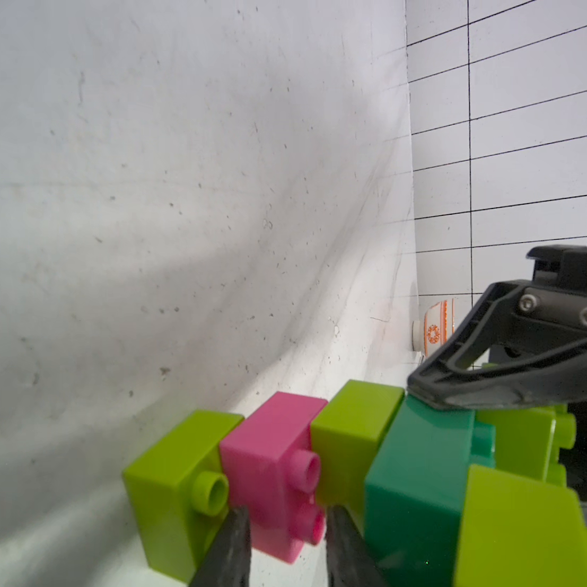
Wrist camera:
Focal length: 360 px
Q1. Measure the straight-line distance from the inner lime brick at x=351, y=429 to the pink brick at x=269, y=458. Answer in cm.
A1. 2.4 cm

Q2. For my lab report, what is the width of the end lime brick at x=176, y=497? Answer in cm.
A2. 2.6 cm

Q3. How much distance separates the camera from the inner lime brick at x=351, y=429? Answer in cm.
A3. 9.7 cm

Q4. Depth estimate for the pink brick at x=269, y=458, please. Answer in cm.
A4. 8.8 cm

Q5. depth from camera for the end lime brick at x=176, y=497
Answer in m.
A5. 0.083 m

